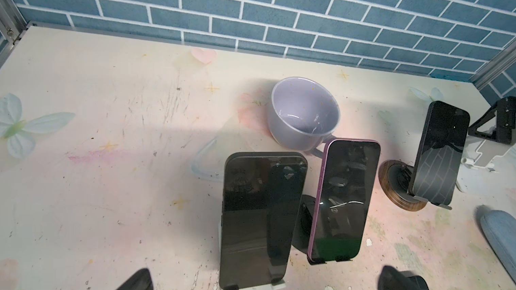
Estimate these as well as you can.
Projected onto the approach axis, the distance from the fingertips to the black phone at (260, 222) comes to 9.6 cm.
The left-right offset of the purple-edged phone at (344, 201) with respect to the end effector is 9.9 cm to the right.
Projected onto the approach axis, the distance from the fingertips to the purple-edged phone at (344, 201) comes to 15.2 cm.
